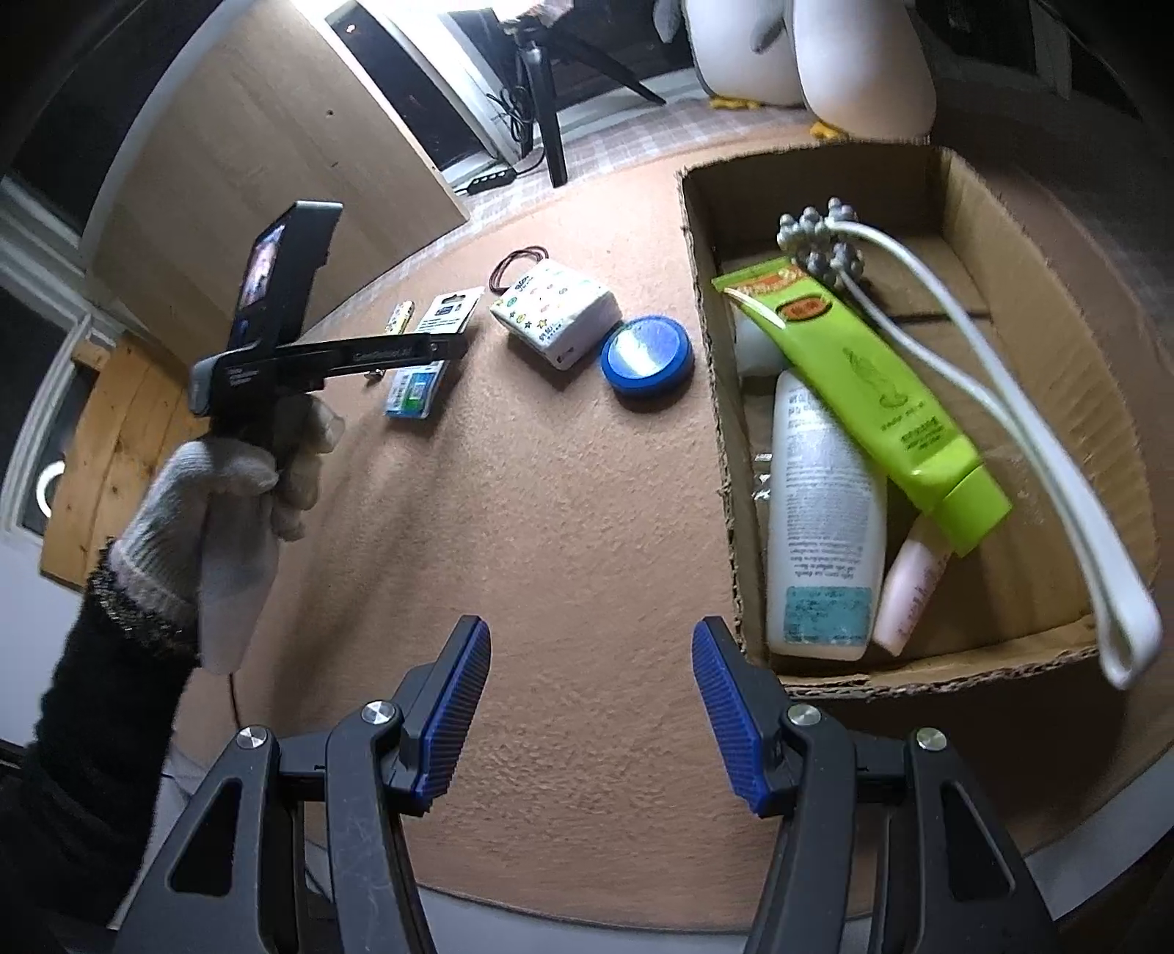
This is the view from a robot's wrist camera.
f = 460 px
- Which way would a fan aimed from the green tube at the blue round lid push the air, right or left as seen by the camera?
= left
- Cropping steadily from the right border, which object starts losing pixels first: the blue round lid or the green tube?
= the green tube
